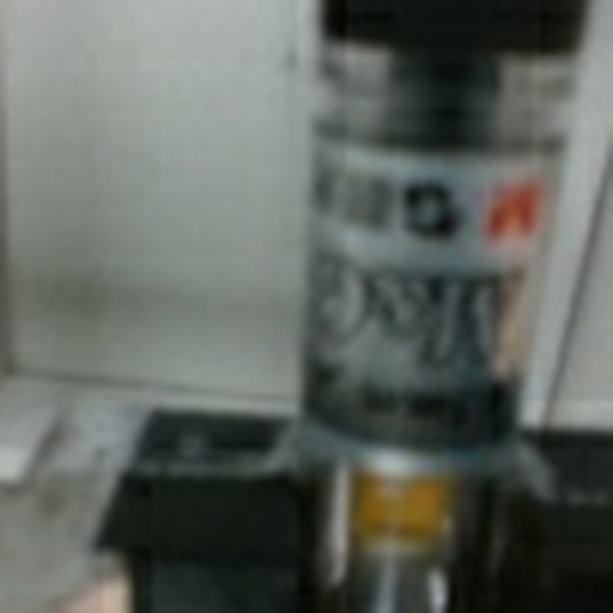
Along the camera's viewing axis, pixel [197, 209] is 4 inches out.
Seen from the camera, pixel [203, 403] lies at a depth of 5 inches.
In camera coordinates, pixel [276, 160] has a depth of 4 inches.
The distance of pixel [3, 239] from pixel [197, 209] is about 1 inch.
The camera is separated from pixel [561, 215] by 4 inches.
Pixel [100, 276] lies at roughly 4 inches from the camera.
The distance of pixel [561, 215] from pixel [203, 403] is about 2 inches.
